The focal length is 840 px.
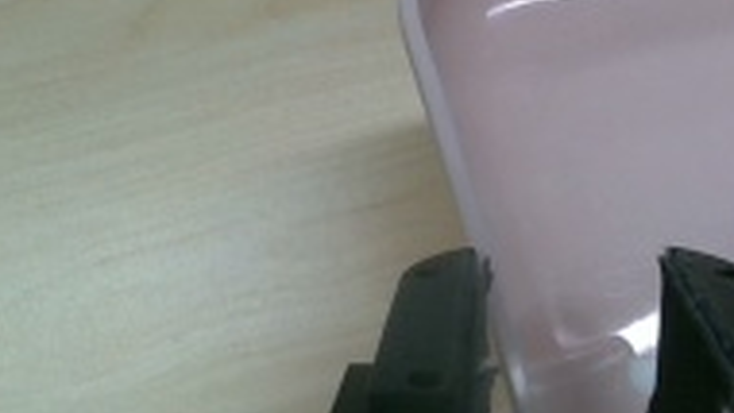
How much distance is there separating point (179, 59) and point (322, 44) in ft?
0.117

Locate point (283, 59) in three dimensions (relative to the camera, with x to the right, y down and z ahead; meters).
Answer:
(-0.020, -0.037, 0.224)

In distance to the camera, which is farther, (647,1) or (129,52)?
(129,52)

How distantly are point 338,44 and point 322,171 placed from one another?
0.034m

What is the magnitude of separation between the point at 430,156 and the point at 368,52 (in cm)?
3.2

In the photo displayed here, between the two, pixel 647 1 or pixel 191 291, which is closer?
pixel 647 1

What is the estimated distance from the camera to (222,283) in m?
0.213

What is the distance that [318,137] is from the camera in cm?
22.1

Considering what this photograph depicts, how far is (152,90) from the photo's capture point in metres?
0.220

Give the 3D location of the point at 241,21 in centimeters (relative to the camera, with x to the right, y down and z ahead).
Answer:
(-3.1, -4.7, 22.4)

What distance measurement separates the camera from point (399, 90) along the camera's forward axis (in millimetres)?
225

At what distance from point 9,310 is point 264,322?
0.058 meters

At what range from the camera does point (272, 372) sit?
21.1cm

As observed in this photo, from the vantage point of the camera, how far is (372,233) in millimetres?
218

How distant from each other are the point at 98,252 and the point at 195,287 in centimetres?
2.4

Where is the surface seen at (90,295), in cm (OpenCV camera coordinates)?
(-6.5, 2.2, 21.1)

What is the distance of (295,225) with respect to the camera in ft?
0.712

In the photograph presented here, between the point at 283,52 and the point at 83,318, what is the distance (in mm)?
82

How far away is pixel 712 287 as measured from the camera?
0.288ft

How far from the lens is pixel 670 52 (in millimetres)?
175
